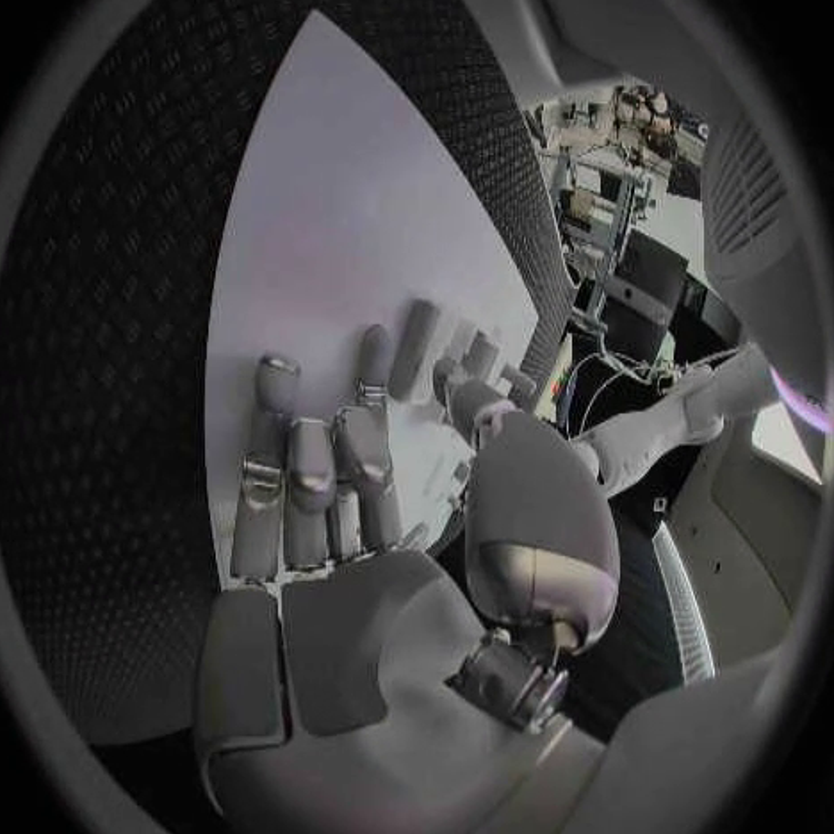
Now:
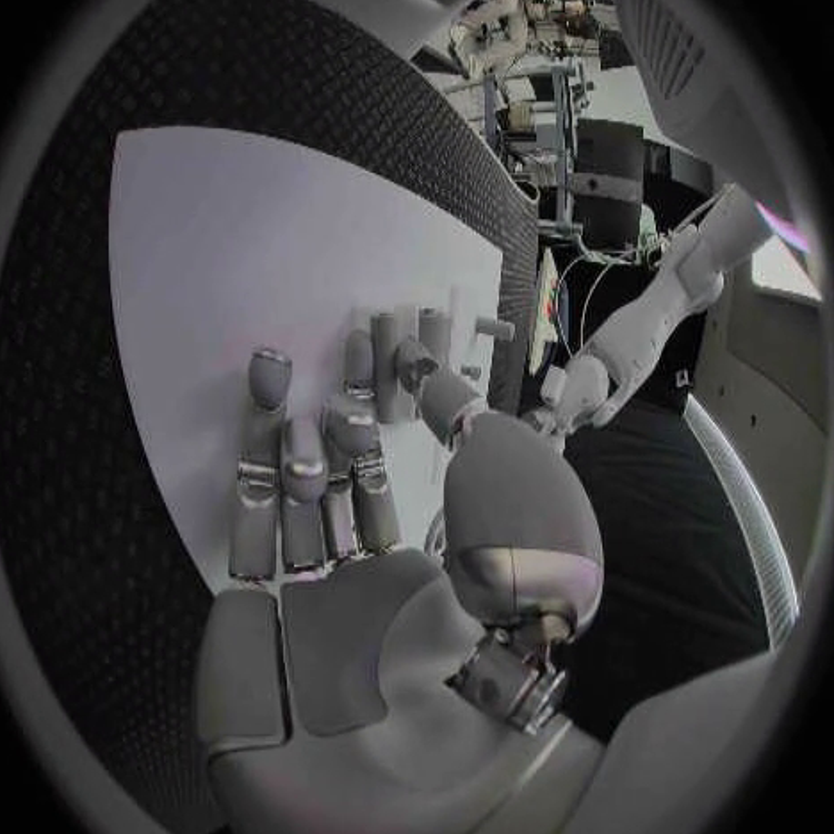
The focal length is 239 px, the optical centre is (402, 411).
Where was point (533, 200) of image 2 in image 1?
[574, 283]
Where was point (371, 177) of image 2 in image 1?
[467, 188]
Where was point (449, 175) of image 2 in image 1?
[520, 224]
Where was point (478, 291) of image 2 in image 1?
[511, 340]
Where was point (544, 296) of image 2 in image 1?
[554, 377]
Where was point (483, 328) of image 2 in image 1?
[508, 375]
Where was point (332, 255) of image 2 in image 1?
[417, 235]
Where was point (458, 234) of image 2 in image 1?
[512, 280]
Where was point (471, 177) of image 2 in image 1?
[535, 235]
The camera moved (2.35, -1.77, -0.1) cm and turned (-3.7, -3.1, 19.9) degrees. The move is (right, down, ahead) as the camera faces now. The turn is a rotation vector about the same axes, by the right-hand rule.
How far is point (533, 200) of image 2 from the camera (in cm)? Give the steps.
Same point in image 1: (574, 283)
Lens distortion: too large to triangulate
Depth by eye ≈ 39.3 cm
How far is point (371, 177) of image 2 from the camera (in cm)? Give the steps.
Same point in image 1: (467, 188)
Lens distortion: too large to triangulate
Depth by eye ≈ 11.7 cm
